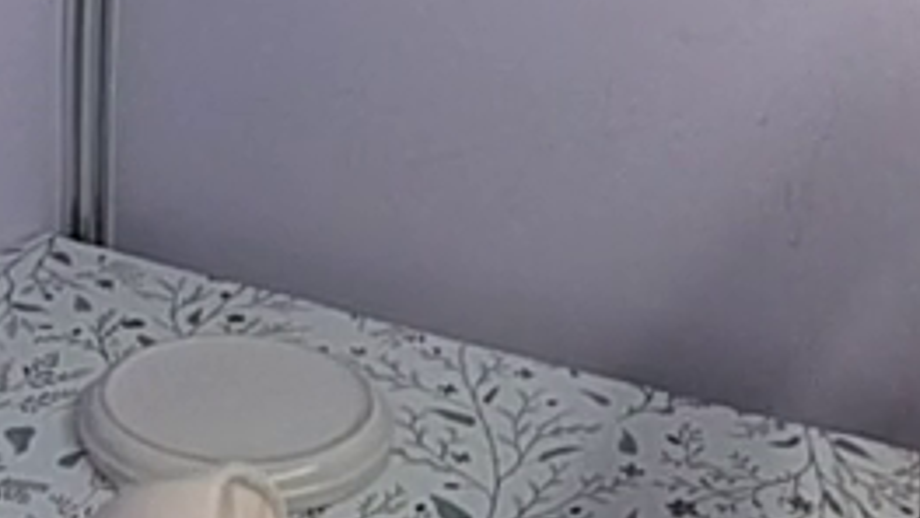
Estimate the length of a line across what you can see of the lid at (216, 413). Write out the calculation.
Actual span ≈ 17.7 cm
Edges: (84, 392), (388, 441)
Span in the image = √((388 - 84)² + (441 - 392)²) = 308 px
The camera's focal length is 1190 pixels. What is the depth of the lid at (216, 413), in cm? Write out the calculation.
Depth = focal length · actual span / span in the image = 1190 · 17.7 / 308 = 68.4 cm
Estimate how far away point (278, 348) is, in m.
0.743
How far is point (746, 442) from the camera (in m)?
0.747
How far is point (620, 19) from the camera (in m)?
0.796
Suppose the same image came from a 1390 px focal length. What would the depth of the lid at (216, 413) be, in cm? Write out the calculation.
Depth = focal length · actual span / span in the image = 1390 · 17.7 / 308 = 79.9 cm
